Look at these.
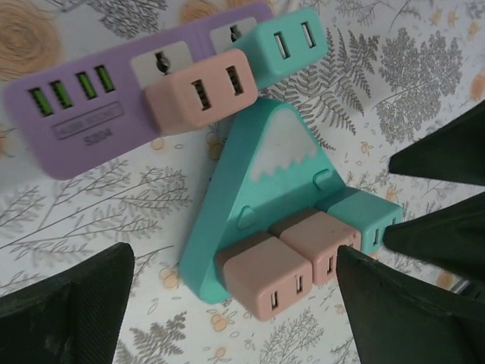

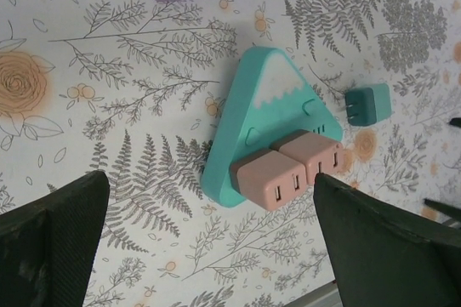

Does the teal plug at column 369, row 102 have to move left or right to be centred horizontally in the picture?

left

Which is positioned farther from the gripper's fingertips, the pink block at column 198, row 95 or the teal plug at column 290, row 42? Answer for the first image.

teal plug

